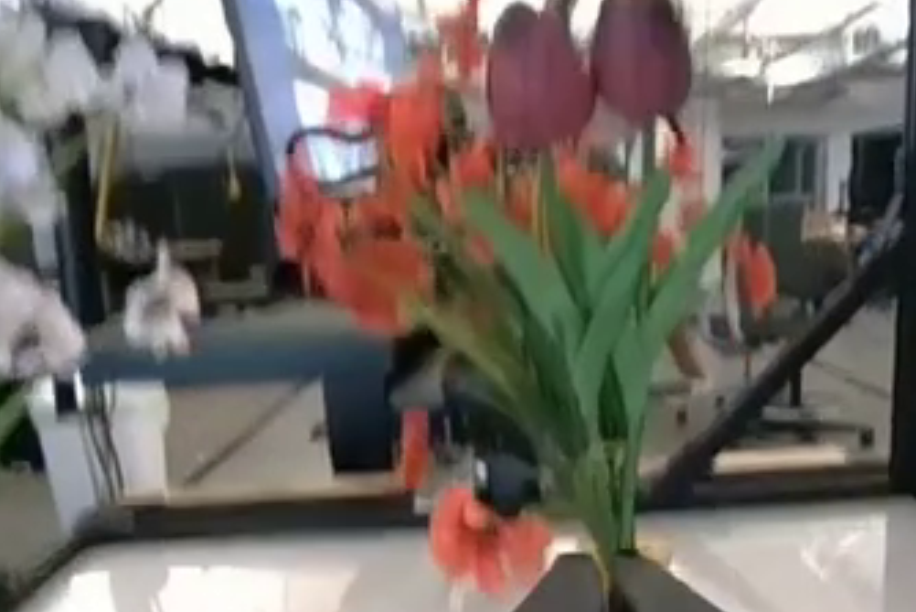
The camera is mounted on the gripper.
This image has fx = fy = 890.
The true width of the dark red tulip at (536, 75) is 1.3 inches.
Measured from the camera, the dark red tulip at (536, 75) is 11.1 inches away.
